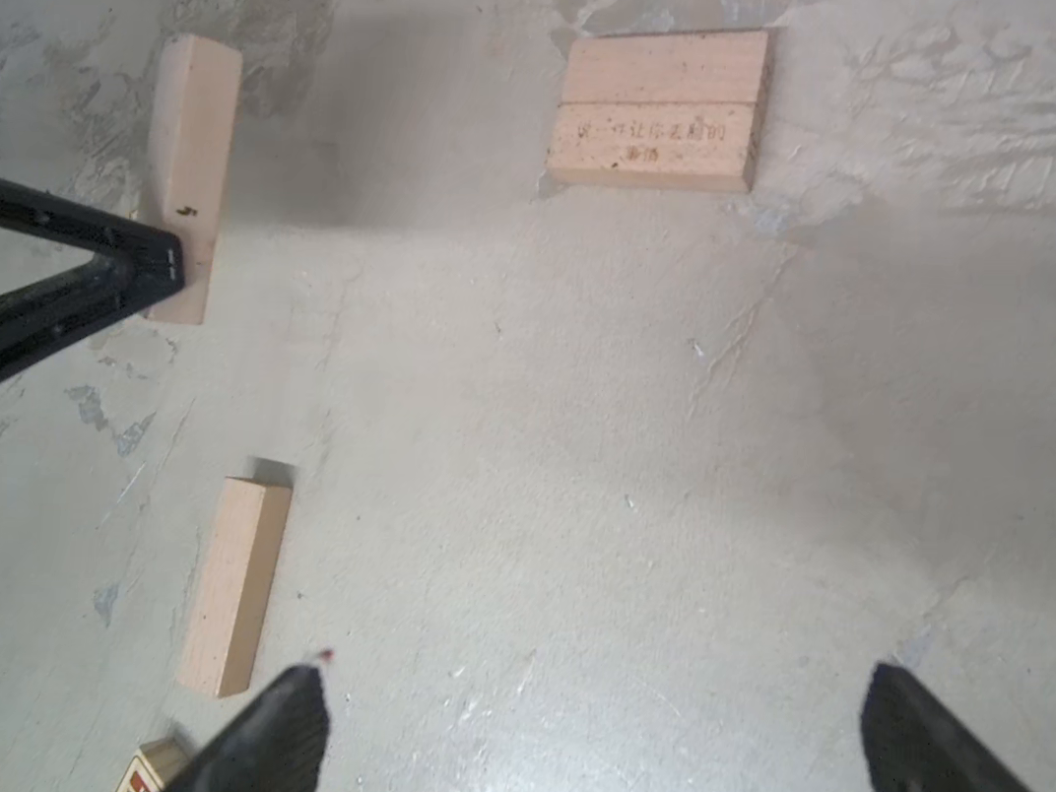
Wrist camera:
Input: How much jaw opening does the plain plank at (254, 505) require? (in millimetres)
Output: It measures about 28 millimetres.
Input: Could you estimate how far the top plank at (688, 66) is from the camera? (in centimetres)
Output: Somewhere near 23.5 centimetres.
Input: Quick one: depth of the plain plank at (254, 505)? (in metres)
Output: It's roughly 0.267 metres from the lens.
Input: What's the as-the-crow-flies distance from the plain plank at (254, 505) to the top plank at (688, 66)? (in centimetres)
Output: They're about 22.9 centimetres apart.
